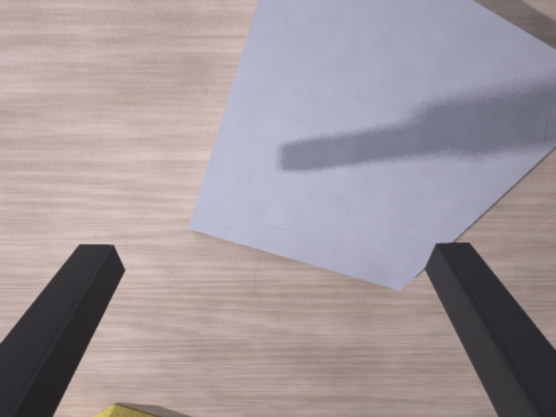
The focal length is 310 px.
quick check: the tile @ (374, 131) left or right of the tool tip right
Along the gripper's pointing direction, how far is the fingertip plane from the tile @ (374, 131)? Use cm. 3.8 cm
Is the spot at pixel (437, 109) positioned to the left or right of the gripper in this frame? right
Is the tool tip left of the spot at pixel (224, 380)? no
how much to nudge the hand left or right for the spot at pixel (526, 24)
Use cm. right by 7.2 cm
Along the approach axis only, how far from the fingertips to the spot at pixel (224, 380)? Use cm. 4.7 cm
